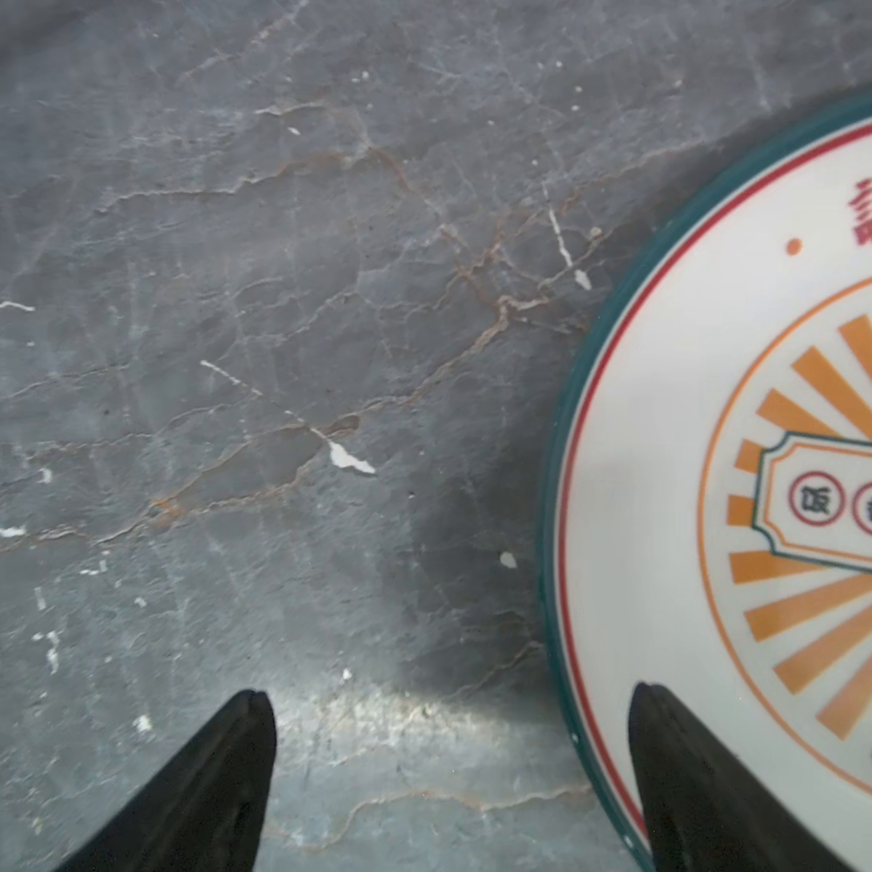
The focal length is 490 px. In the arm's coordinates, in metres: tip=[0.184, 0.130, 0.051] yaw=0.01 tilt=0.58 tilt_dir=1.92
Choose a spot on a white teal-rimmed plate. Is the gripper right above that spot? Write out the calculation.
White teal-rimmed plate: at (851, 525)
Going straight down, the gripper lands at: (479, 635)
Offset right in the image ≈ 0.093 m
Offset up in the image ≈ 0.030 m
Image right, in the arm's axes = (cos(yaw), sin(yaw)) = (cos(0.01), sin(0.01)) = (1.000, 0.010)
Image up, in the arm's axes = (-sin(yaw), cos(yaw)) = (-0.010, 1.000)
Move = offset right · image right + offset up · image up = 0.093 · (1.000, 0.010) + 0.030 · (-0.010, 1.000) = (0.093, 0.031) m
New position = tip + move = (0.184, 0.130) + (0.093, 0.031) = (0.277, 0.161) m
Length of the move = √(0.093² + 0.031²) = 0.098 m
Lined up (within 0.02 m)? 0.098 ≥ 0.02, so no
